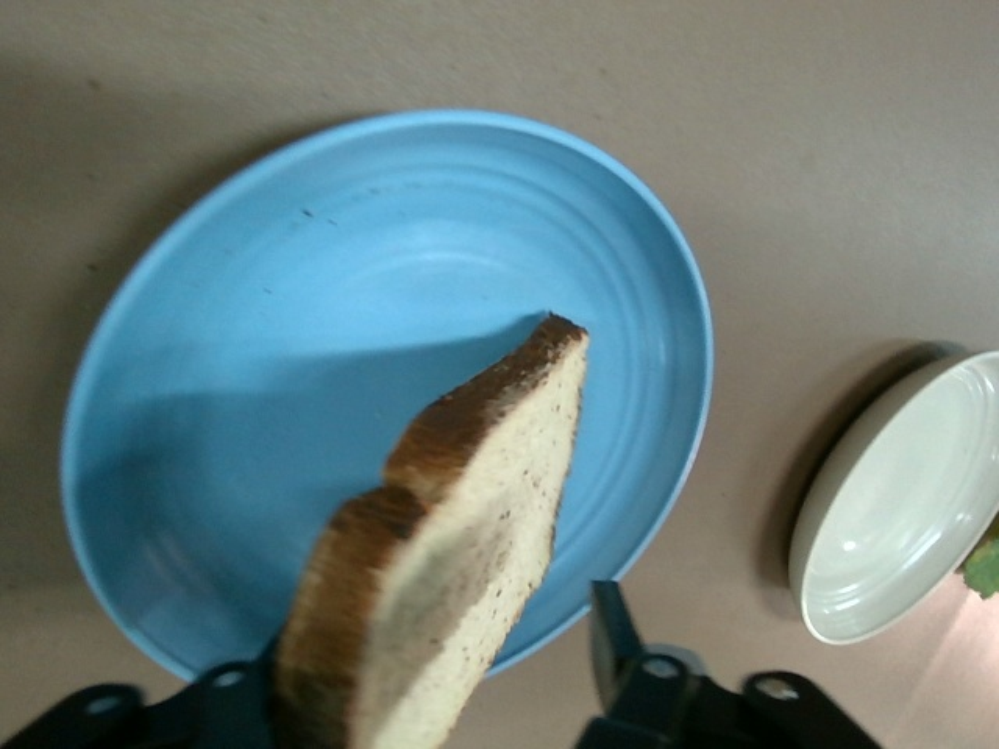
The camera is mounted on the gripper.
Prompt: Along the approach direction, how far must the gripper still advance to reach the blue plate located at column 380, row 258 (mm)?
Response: Roughly 15mm

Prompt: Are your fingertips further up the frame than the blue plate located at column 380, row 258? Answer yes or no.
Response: No

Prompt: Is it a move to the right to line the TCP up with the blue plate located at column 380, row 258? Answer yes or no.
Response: No

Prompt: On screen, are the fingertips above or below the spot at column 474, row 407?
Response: Below

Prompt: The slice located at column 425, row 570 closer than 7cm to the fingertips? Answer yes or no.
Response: Yes

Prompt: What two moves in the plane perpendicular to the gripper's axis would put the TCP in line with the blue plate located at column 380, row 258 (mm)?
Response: Left: 25mm, then up: 96mm

